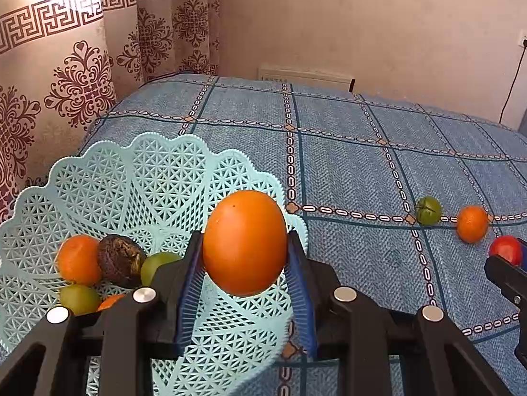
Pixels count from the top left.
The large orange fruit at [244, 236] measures 32 millimetres across.
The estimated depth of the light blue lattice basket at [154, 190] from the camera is 248 millimetres.
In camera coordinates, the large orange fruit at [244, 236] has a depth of 104 millimetres.
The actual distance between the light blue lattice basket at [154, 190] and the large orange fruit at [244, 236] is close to 164 millimetres.
